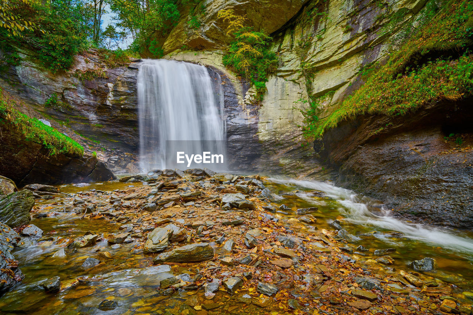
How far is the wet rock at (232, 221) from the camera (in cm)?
324.0
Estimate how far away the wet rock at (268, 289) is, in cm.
176.8
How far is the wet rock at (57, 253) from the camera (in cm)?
227.3
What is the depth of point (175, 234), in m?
2.615
